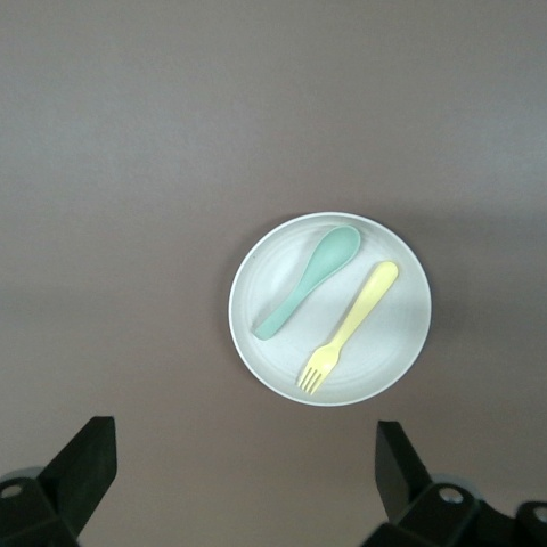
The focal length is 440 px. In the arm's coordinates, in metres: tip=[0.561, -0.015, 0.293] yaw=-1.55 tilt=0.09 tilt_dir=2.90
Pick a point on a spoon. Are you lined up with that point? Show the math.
Spoon: pixel (337, 245)
Where the gripper would land: (271, 288)
Error right in the image ≈ 0.066 m
Error up in the image ≈ 0.045 m
Image right, in the arm's axes = (cos(yaw), sin(yaw)) = (cos(-1.55), sin(-1.55)) = (0.021, -1.000)
Image up, in the arm's axes = (-sin(yaw), cos(yaw)) = (1.000, 0.021)
Move = error right × image right + error up × image up = 0.066 × (0.021, -1.000) + 0.045 × (1.000, 0.021) = (0.046, -0.065) m
Target = tip + move = (0.561, -0.015) + (0.046, -0.065) = (0.607, -0.080) m
Length of the move = √(0.046² + (-0.065)²) = 0.080 m
Lined up (within 0.02 m)? 0.080 ≥ 0.02, so no
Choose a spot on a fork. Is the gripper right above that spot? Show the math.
Fork: pixel (325, 358)
Where the gripper would land: (271, 288)
Error right in the image ≈ 0.055 m
Error up in the image ≈ -0.075 m
Image right, in the arm's axes = (cos(yaw), sin(yaw)) = (cos(-1.55), sin(-1.55)) = (0.021, -1.000)
Image up, in the arm's axes = (-sin(yaw), cos(yaw)) = (1.000, 0.021)
Move = error right × image right + error up × image up = 0.055 × (0.021, -1.000) + (-0.075) × (1.000, 0.021) = (-0.074, -0.057) m
Target = tip + move = (0.561, -0.015) + (-0.074, -0.057) = (0.487, -0.072) m
Length of the move = √((-0.074)² + (-0.057)²) = 0.093 m
Lined up (within 0.02 m)? 0.093 ≥ 0.02, so no
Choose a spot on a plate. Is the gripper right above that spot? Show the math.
Plate: pixel (386, 344)
Where the gripper would land: (271, 288)
Error right in the image ≈ 0.120 m
Error up in the image ≈ -0.063 m
Image right, in the arm's axes = (cos(yaw), sin(yaw)) = (cos(-1.55), sin(-1.55)) = (0.021, -1.000)
Image up, in the arm's axes = (-sin(yaw), cos(yaw)) = (1.000, 0.021)
Move = error right × image right + error up × image up = 0.120 × (0.021, -1.000) + (-0.063) × (1.000, 0.021) = (-0.060, -0.121) m
Target = tip + move = (0.561, -0.015) + (-0.060, -0.121) = (0.501, -0.136) m
Length of the move = √((-0.060)² + (-0.121)²) = 0.135 m
Lined up (within 0.02 m)? 0.135 ≥ 0.02, so no
